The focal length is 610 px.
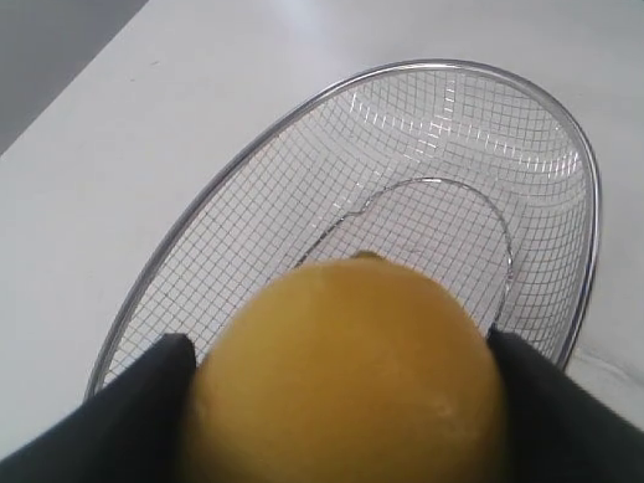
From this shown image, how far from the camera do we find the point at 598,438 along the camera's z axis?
8.0cm

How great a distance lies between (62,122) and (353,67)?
28.2 cm

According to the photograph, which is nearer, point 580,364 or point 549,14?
point 580,364

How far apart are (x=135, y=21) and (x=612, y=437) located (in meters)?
0.641

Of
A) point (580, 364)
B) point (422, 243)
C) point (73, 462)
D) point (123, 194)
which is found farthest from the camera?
point (123, 194)

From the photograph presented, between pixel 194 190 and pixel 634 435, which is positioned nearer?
pixel 634 435

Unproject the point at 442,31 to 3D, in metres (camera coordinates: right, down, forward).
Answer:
(0.092, -0.160, 0.460)

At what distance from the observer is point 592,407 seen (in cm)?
8.8

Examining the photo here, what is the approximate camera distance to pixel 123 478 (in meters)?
0.082

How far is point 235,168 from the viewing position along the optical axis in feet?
1.178

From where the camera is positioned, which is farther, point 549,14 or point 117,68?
point 117,68

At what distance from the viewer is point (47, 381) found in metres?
0.417

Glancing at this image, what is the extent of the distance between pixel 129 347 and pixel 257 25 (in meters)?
0.328

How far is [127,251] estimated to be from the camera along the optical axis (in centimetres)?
45.2

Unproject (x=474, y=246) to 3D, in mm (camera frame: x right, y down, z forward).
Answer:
(88, 3, 352)

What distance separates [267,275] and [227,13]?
312 mm

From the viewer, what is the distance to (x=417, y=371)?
0.297 ft

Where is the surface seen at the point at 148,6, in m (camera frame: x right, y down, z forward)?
(-0.180, -0.244, 0.631)

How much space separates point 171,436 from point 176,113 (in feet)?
1.470

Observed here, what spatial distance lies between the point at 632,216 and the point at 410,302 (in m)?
0.286

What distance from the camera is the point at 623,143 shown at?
363mm

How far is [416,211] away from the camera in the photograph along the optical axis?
376 millimetres

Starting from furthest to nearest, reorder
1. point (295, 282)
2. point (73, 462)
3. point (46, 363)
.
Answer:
1. point (46, 363)
2. point (295, 282)
3. point (73, 462)
